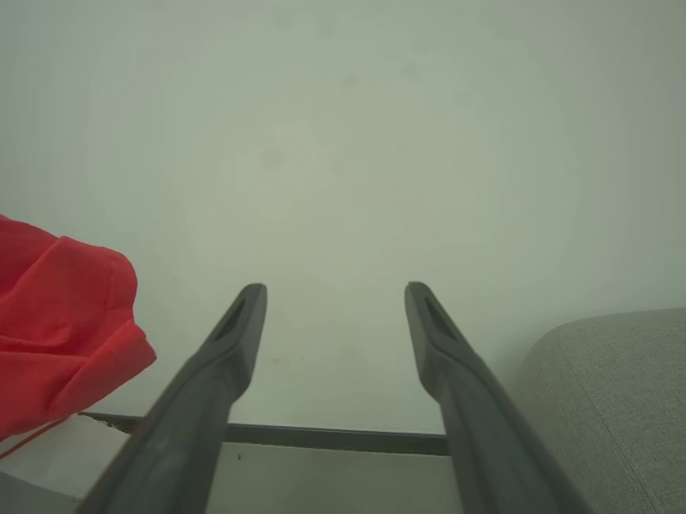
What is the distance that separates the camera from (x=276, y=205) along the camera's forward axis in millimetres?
517

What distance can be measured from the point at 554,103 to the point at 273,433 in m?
0.721

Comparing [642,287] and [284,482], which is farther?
[284,482]

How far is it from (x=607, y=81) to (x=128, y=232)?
698mm

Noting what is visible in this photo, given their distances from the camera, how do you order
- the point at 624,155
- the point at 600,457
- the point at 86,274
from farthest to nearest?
the point at 624,155 → the point at 600,457 → the point at 86,274

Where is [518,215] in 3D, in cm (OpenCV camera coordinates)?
(23.0, -5.5, 45.3)

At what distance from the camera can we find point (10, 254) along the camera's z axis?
18.9cm

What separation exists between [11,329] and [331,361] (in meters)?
0.471

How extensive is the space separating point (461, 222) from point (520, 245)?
8.5 cm

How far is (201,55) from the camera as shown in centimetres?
46.5

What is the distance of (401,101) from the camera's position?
43.6 centimetres

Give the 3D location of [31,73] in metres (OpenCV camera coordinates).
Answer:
(-0.461, -0.272, 0.517)

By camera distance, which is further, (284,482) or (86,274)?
(284,482)

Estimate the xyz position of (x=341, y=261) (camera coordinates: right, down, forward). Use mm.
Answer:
(-3, 7, 528)

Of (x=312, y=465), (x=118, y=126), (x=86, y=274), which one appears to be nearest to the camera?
(x=86, y=274)

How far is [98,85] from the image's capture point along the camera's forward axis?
1.659ft

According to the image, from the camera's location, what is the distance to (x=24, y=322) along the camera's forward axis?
0.596ft

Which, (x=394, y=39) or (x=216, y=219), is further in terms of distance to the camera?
(x=216, y=219)

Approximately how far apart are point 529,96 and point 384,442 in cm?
60.4

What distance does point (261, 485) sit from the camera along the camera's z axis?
2.012 ft

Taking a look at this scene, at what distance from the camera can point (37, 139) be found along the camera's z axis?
0.554 m

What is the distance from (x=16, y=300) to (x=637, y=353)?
0.500 m

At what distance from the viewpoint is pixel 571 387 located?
1.106 ft
